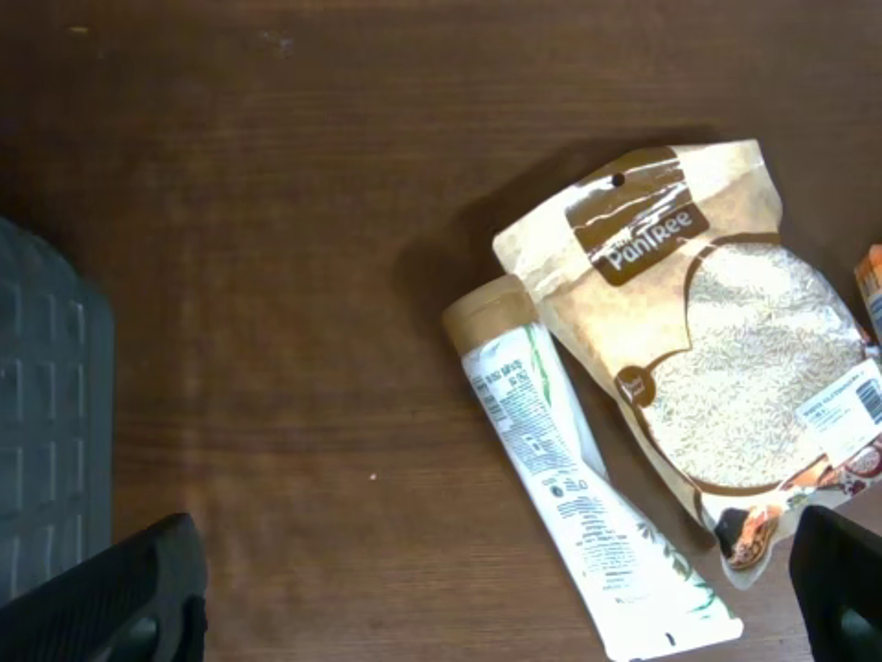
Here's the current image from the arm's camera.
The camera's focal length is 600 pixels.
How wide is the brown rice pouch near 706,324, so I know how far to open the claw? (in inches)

5.2 inches

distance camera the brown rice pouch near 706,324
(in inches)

13.0 inches

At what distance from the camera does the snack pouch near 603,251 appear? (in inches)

13.3 inches

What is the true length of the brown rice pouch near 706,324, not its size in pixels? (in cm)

22.4 centimeters

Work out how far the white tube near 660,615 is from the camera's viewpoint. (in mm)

301 millimeters

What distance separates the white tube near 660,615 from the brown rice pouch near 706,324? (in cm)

15.4 centimeters

